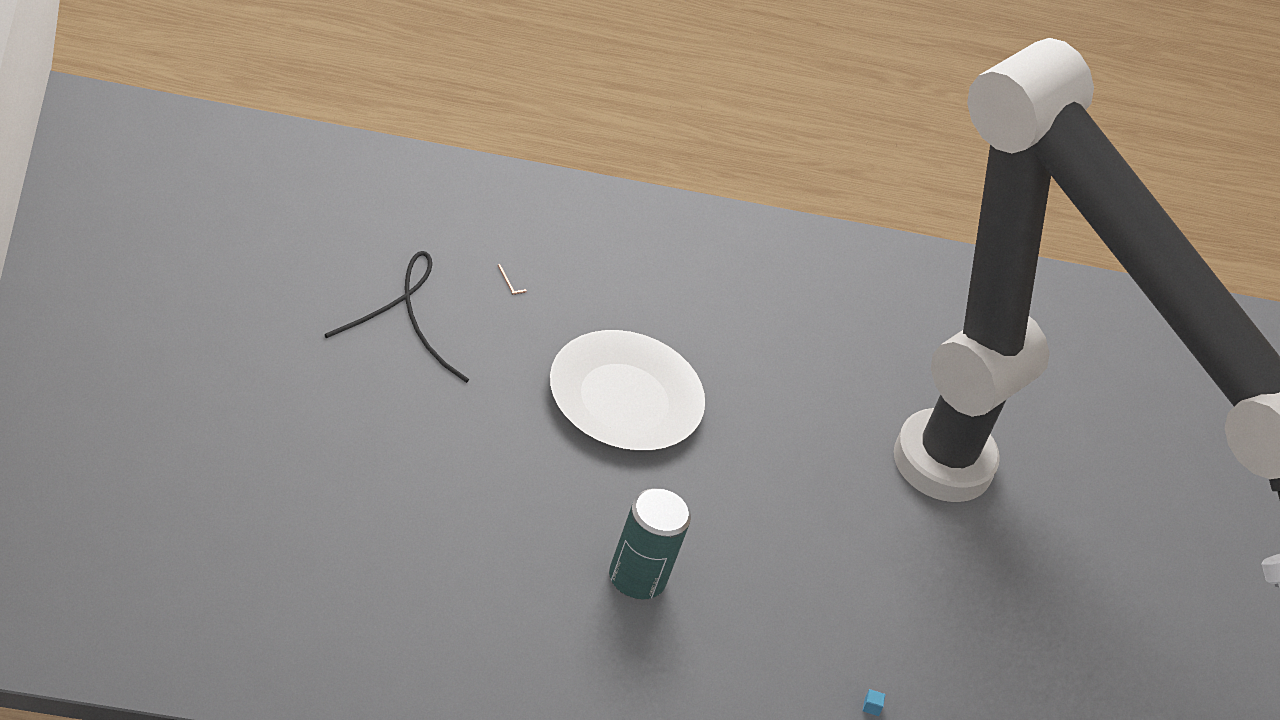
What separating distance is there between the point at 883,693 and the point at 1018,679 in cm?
17.8

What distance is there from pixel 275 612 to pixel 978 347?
841mm

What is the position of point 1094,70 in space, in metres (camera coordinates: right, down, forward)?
(0.816, -0.520, 5.531)

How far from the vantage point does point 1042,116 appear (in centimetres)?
325.4

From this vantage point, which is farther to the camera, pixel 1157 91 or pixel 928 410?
pixel 1157 91

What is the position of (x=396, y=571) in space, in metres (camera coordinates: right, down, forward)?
(-0.266, 0.231, 3.362)

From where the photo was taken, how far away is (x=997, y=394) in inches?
136.80

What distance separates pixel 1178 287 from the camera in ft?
10.786

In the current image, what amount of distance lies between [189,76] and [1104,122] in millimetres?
1615

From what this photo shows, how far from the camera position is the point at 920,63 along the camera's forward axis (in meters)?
5.432

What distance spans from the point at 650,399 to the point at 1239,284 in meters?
1.913

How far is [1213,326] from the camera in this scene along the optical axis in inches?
129.52

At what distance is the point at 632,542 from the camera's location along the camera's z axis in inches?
132.02

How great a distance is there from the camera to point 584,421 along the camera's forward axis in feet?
11.664

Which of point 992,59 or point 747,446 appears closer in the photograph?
point 747,446

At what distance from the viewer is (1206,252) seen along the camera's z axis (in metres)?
5.268

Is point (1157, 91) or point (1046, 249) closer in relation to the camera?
point (1046, 249)
